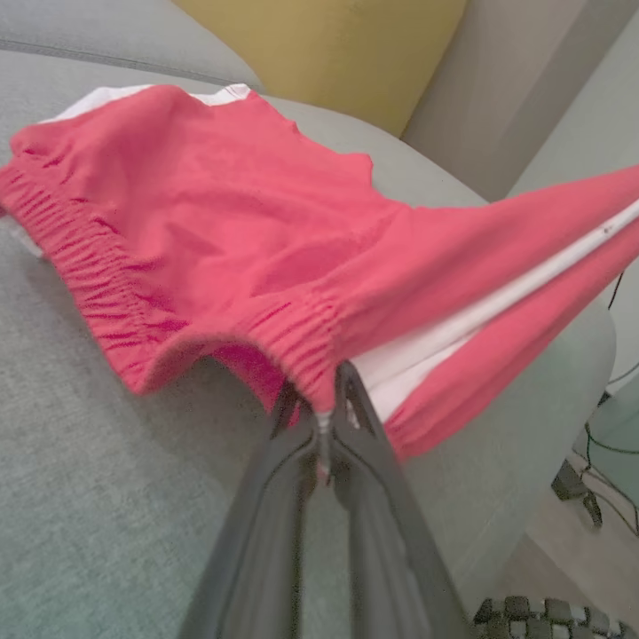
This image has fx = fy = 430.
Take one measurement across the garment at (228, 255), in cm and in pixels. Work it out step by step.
Physical size ~ 20.5 cm
Edges: (19, 225), (582, 308)
Apparent size = sqrt((582 - 19)**2 + (308 - 225)**2) = 569 px
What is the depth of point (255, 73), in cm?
77.2
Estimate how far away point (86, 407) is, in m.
0.140
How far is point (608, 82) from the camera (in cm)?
91.8
